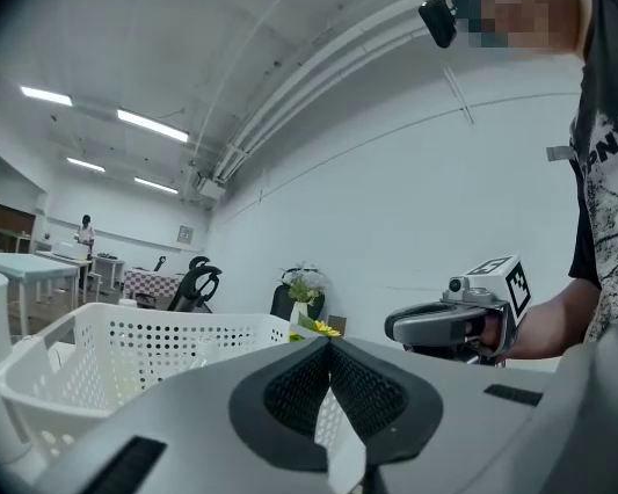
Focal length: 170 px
### i need the depth for the spot at 213,326
A rough figure will do.
0.3 m

### i need the depth for the spot at 282,249
A rough figure will do.
1.8 m

### i need the depth for the spot at 297,216
A rough figure will do.
1.7 m

### i need the depth for the spot at 284,149
A rough figure will do.
2.4 m

### i need the depth for the spot at 429,164
A rough figure will do.
0.8 m

### i need the depth for the spot at 224,211
A rough figure will do.
4.4 m

### The spot at 284,149 to the spot at 460,305, how far? A rough figure will do.
2.8 m

### how about the spot at 460,305, is it farther than 0.1 m from the camera
(yes/no)
Yes

